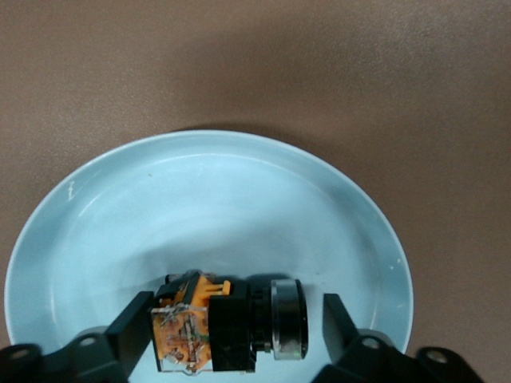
To line up with the pale blue plate @ (207, 199), the gripper must shift left.
Measured sideways from the fingers, the position of the orange switch @ (227, 327) is 0.002 meters left.
In gripper coordinates, the vertical delta from the gripper's pointing axis to the pale blue plate @ (207, 199) is 0.062 meters up.
